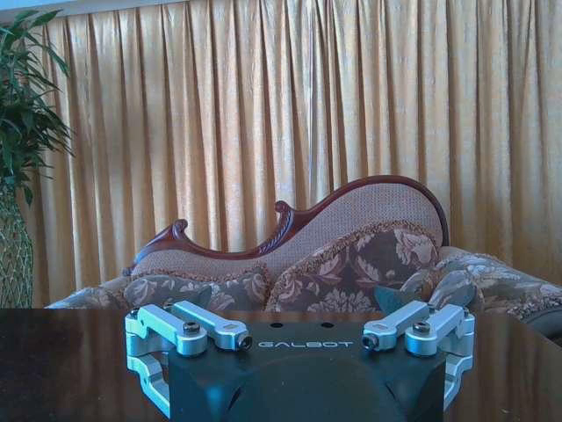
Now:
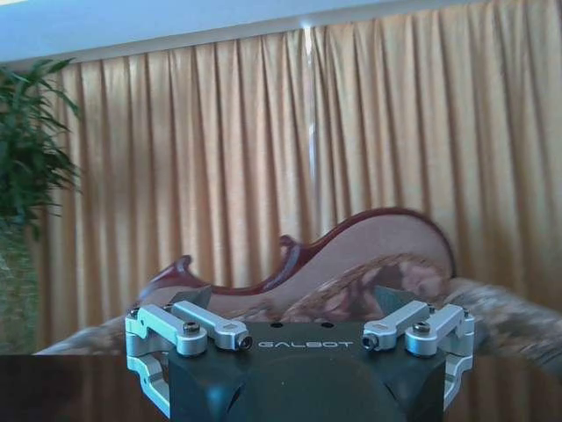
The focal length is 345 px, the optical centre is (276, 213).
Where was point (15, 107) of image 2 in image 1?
[0, 62]
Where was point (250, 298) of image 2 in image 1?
[245, 262]
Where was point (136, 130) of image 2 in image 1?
[129, 91]
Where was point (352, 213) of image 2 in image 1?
[348, 180]
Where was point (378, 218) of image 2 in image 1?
[373, 186]
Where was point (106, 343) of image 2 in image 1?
[103, 303]
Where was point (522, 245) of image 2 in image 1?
[513, 216]
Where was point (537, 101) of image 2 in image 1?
[540, 70]
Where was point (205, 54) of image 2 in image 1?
[200, 10]
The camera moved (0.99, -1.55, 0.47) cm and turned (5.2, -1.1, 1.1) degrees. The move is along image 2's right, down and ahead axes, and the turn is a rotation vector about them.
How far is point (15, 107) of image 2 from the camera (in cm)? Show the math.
In image 1: (0, 62)
Lens distortion: small
Without the rotation = (0, 62) rotated by (-5.2, 1.1, -1.1) degrees = (17, 105)
Parallax in x = 17 - 15 = 2 px, too small to triangulate
Depth by eye ~ 188.7 cm
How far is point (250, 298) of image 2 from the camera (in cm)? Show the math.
In image 1: (245, 262)
Lens distortion: small
Without the rotation = (245, 262) rotated by (-5.2, 1.1, -1.1) degrees = (252, 295)
Parallax in y = 295 - 298 = -3 px, too small to triangulate
Depth by eye ~ 174.6 cm
